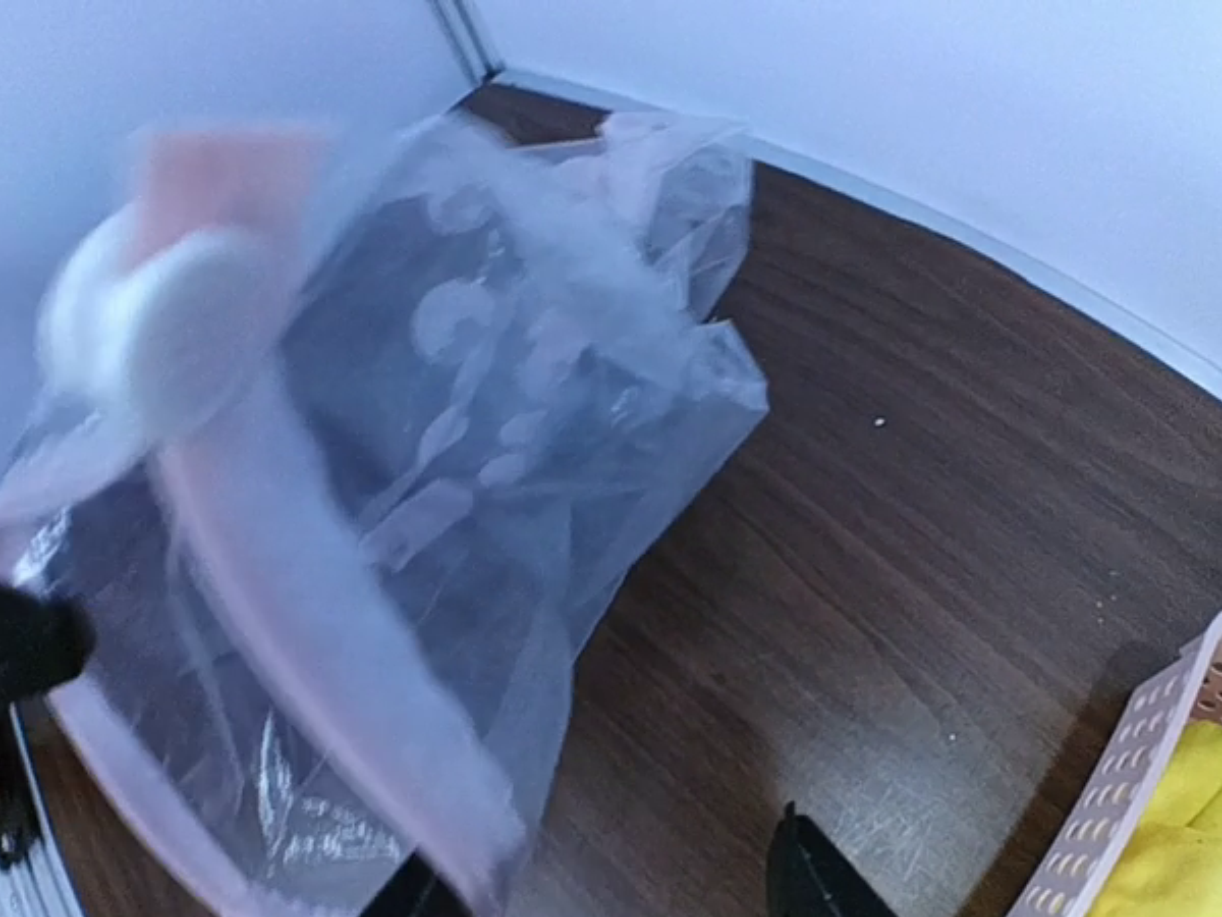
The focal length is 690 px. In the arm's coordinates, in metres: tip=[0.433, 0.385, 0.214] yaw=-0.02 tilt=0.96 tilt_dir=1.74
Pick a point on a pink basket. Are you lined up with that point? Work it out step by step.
Pink basket: at (1121, 789)
Spot straight below the gripper: (745, 845)
Offset right in the picture ≈ 0.143 m
Offset up in the picture ≈ -0.002 m
Picture right, in the arm's axes = (cos(yaw), sin(yaw)) = (cos(-0.02), sin(-0.02)) = (1.000, -0.020)
Picture up, in the arm's axes = (-sin(yaw), cos(yaw)) = (0.020, 1.000)
Move = offset right × picture right + offset up × picture up = 0.143 × (1.000, -0.020) + (-0.002) × (0.020, 1.000) = (0.143, -0.005) m
Goal = tip + move = (0.433, 0.385) + (0.143, -0.005) = (0.576, 0.380) m
Length of the move = √(0.143² + (-0.005)²) = 0.143 m
Lined up (within 0.02 m)? 0.143 ≥ 0.02, so no
